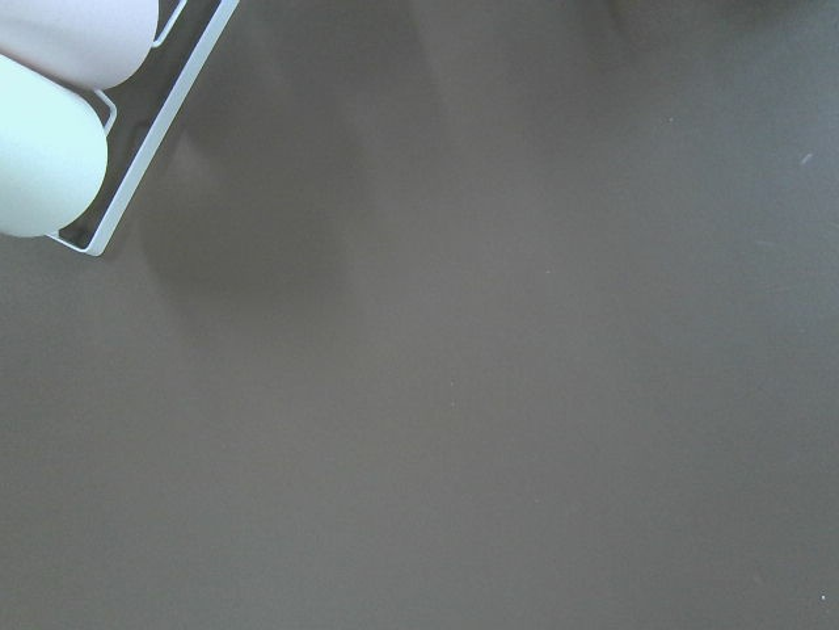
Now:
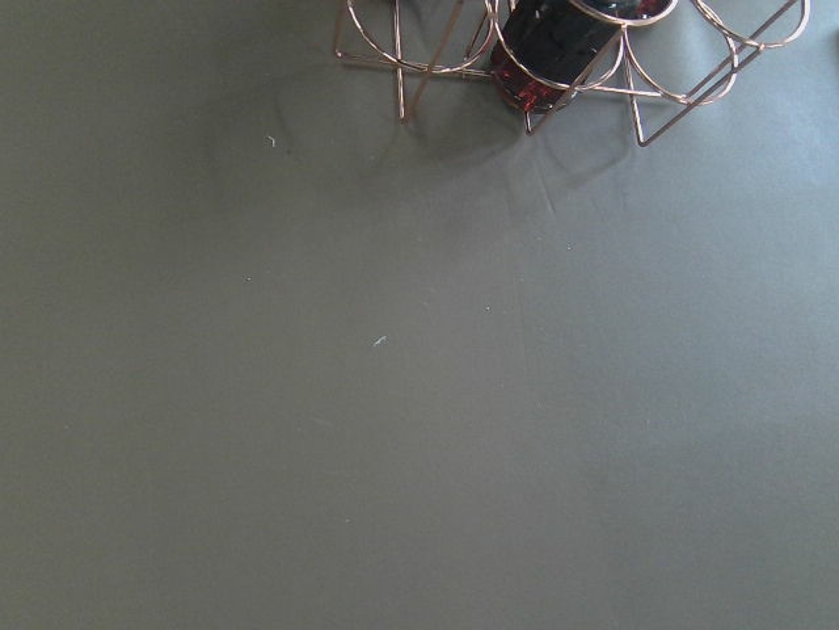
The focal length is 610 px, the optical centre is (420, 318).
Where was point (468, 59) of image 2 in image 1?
out of view
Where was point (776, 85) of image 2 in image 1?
out of view
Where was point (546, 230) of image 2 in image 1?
out of view
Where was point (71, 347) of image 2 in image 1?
[533, 199]
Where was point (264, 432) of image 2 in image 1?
[709, 254]
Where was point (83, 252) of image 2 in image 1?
[523, 115]
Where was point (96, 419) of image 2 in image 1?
[566, 257]
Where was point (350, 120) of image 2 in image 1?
out of view
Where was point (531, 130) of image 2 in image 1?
out of view
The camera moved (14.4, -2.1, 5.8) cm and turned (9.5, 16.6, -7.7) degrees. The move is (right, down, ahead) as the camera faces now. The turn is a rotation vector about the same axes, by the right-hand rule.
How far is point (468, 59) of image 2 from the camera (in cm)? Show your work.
Same point in image 1: out of view, so can't triangulate
Depth by eye ≈ 41.6 cm
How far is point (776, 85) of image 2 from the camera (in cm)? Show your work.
Same point in image 1: out of view, so can't triangulate
Depth by eye ≈ 50.5 cm
